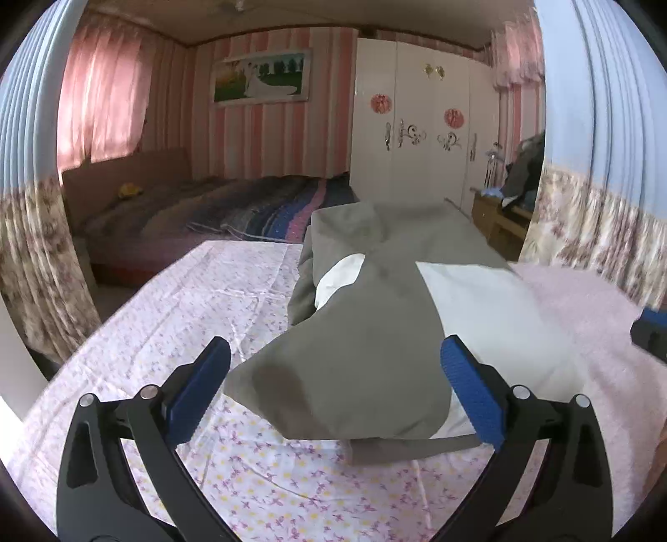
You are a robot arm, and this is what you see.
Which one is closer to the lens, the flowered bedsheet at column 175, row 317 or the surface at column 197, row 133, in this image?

The flowered bedsheet at column 175, row 317.

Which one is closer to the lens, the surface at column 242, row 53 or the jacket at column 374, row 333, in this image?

The jacket at column 374, row 333.

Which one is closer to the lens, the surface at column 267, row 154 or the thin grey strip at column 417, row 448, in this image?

The thin grey strip at column 417, row 448.

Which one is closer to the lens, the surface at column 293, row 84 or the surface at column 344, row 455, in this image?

The surface at column 344, row 455.

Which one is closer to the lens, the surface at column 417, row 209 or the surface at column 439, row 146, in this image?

The surface at column 417, row 209.

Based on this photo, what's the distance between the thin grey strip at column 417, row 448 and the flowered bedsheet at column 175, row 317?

Roughly 0.29 m.

